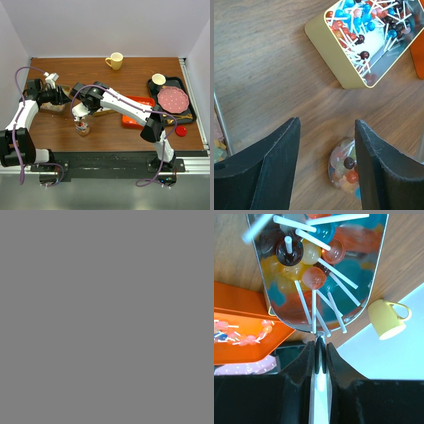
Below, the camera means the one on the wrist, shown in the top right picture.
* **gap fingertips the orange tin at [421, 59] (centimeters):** 32.1
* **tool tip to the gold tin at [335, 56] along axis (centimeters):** 14.0
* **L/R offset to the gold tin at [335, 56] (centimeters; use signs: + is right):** +0.5
